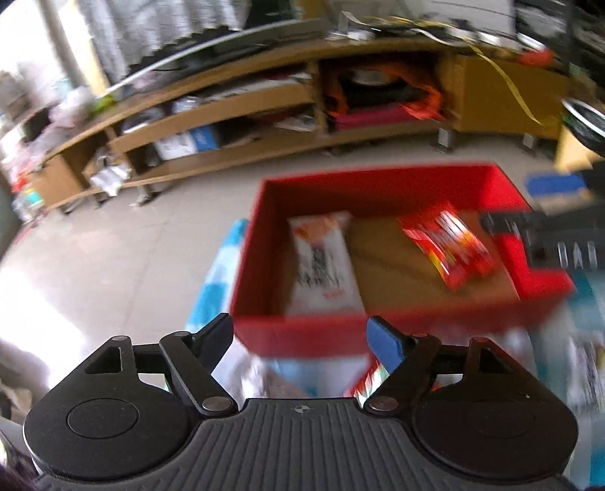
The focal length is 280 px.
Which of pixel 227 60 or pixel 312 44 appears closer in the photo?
pixel 312 44

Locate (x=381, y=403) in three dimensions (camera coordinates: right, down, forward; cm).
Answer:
(1.9, 3.6, 6.1)

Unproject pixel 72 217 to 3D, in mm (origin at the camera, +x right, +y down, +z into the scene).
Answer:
(-1252, -205, 1153)

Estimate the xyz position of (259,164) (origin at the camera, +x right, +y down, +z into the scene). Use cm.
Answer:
(-15.4, -32.3, 96.8)

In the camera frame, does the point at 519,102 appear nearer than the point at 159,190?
Yes

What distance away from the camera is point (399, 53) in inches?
25.21

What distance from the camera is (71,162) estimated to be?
89.3cm

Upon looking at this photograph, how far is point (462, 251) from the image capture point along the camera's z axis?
26.6cm

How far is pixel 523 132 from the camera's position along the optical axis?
642 millimetres

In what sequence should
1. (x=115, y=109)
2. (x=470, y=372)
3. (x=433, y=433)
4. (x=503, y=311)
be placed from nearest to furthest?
1. (x=433, y=433)
2. (x=470, y=372)
3. (x=503, y=311)
4. (x=115, y=109)

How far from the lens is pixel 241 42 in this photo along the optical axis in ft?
2.679

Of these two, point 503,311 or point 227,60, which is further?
point 227,60

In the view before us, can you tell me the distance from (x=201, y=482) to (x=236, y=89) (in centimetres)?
81.8

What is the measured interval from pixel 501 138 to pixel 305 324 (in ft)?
3.746

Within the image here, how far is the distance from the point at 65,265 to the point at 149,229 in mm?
503

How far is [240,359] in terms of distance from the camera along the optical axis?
252 millimetres

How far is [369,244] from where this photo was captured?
31.6cm

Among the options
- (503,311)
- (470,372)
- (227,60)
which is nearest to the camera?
(470,372)

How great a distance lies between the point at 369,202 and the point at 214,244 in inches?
21.39

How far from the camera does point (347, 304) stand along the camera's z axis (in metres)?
0.256

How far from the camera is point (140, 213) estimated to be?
0.964 m

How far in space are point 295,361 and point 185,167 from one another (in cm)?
82.4

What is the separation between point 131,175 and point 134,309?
0.536 m
